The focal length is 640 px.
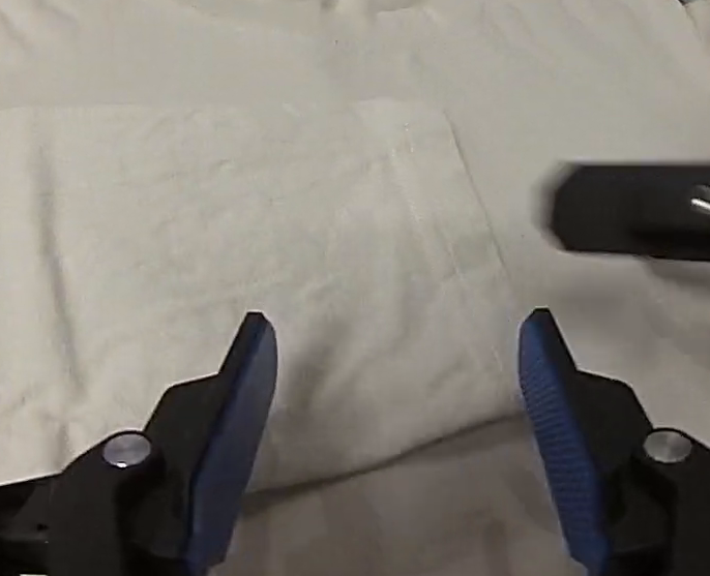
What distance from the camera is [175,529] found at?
7.3cm

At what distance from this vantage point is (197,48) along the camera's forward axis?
0.22m

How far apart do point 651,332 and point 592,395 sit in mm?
110

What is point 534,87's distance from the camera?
0.811 ft

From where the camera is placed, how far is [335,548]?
134mm

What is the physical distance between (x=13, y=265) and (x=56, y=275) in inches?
0.51

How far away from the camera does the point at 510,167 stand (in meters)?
0.22

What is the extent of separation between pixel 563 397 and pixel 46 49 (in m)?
0.21

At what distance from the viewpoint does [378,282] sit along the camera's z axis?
0.18m

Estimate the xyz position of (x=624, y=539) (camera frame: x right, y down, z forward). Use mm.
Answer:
(31, 32, 68)

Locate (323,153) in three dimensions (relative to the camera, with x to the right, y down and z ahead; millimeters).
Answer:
(-10, -43, 201)

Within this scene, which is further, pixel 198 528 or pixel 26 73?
pixel 26 73

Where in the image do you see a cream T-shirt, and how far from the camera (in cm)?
[306,74], 22.1 cm

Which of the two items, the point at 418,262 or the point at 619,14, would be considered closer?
the point at 418,262

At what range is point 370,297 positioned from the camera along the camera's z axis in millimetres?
175

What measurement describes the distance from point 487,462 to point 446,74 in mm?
155

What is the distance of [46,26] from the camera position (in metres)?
0.21
